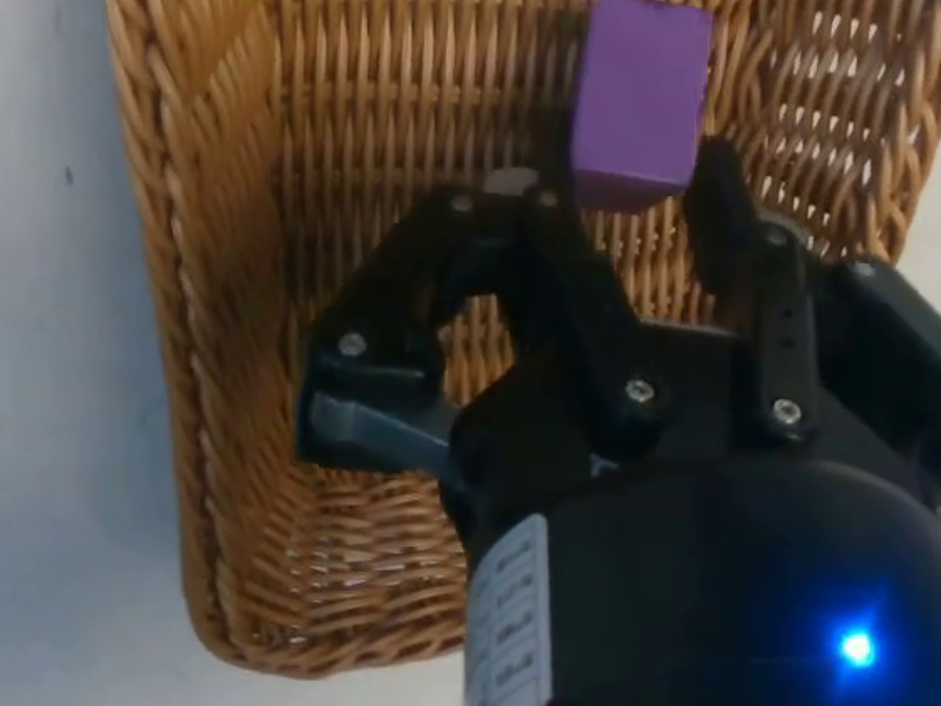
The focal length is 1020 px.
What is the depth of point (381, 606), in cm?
32.3
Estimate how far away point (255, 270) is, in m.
0.27
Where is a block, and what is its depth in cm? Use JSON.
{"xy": [641, 81], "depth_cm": 22.3}
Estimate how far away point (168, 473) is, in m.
0.35
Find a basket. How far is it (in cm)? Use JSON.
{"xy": [324, 59], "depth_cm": 26.4}
